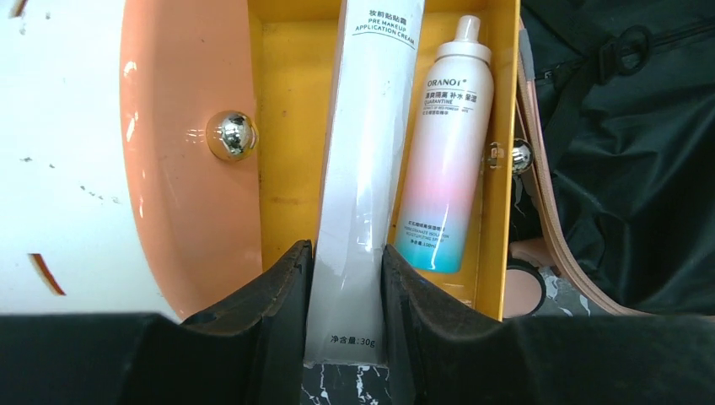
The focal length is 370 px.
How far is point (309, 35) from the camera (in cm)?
26.4
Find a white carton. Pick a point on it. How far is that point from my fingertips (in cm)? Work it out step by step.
Where the fingertips would meet: pixel (344, 249), depth ≈ 14.9 cm
White carton: pixel (379, 34), depth ≈ 13.4 cm
Forward = object depth - fingertip depth = 13.4 - 14.9 = -1.5 cm
Right of the fingertips ≈ 1.3 cm
Down from the fingertips ≈ -8.1 cm
Straight-line distance = √(forward² + right² + down²) = √((-1.5)² + 1.3² + (-8.1)²) = 8.3 cm
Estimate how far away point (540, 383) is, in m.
0.030
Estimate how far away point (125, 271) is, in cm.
13.9
